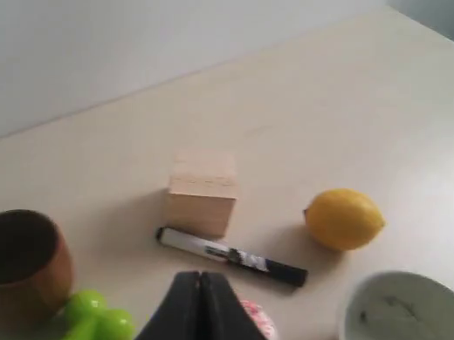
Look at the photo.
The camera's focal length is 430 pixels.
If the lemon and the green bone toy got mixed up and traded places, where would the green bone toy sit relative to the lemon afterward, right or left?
right
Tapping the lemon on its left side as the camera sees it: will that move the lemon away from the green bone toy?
yes
